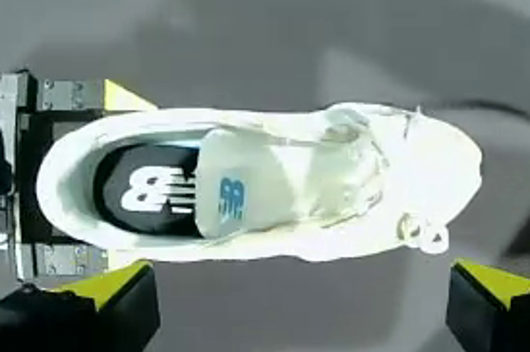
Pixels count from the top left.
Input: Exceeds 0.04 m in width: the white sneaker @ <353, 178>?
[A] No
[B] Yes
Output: B
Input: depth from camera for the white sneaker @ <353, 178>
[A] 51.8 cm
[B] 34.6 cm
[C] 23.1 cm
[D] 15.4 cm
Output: C
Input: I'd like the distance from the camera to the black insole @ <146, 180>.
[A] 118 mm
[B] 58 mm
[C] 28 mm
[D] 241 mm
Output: D
